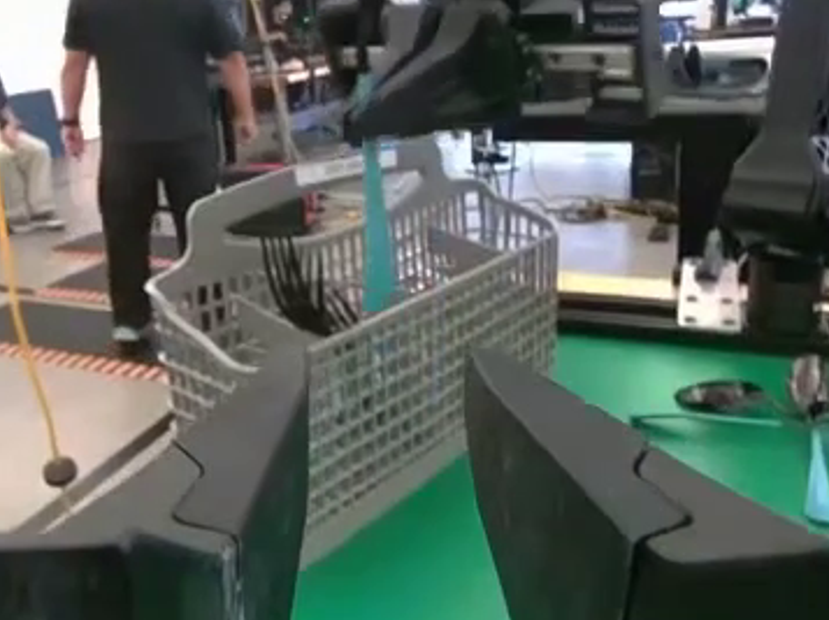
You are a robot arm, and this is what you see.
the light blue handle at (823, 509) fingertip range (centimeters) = 44.2
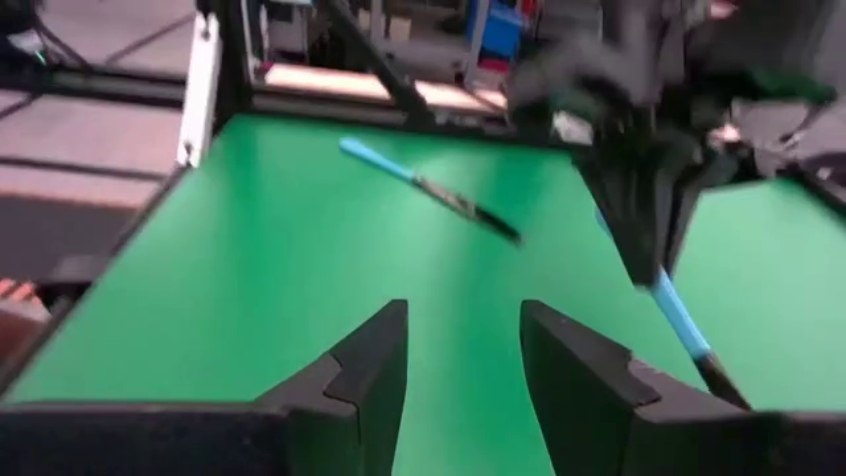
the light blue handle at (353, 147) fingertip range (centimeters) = 38.7
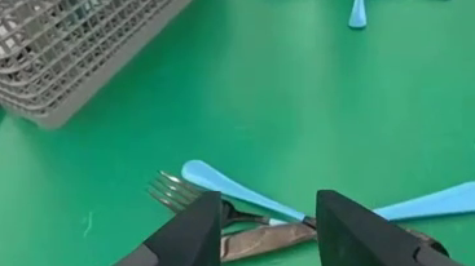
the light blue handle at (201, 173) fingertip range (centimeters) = 23.2
